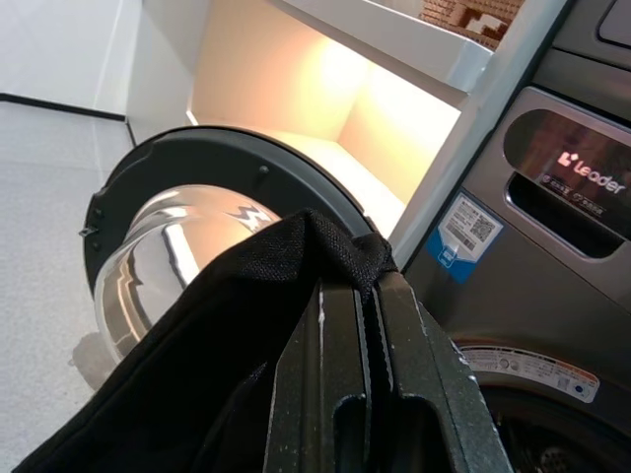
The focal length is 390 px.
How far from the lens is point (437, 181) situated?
0.391 metres

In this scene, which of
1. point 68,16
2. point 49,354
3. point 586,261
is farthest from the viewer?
point 68,16

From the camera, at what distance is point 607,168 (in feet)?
0.934

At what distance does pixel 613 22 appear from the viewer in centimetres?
28.0

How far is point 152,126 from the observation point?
1191 mm

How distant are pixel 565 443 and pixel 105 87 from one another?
5.577 feet

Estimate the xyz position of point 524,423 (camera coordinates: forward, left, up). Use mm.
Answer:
(339, -183, -163)

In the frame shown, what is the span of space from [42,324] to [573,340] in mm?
894

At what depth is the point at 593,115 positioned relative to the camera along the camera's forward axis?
292mm

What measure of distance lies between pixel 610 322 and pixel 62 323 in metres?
0.908

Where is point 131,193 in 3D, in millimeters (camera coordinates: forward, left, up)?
(446, 212, 52)

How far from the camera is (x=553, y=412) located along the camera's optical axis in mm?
318

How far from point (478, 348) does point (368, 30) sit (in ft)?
1.132

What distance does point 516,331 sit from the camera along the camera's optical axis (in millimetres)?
340

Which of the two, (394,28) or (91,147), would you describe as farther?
(91,147)

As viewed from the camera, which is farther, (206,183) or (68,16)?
(68,16)

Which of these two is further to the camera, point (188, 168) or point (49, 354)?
point (49, 354)

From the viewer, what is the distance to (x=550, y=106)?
0.316m

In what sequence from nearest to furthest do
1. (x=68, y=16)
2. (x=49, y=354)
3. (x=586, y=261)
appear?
(x=586, y=261)
(x=49, y=354)
(x=68, y=16)

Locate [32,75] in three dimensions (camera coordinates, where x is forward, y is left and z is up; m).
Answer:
(1.356, 1.000, 0.575)

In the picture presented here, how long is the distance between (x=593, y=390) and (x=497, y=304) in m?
0.093

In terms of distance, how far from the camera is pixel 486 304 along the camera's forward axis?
36.1cm

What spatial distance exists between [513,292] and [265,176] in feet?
0.816
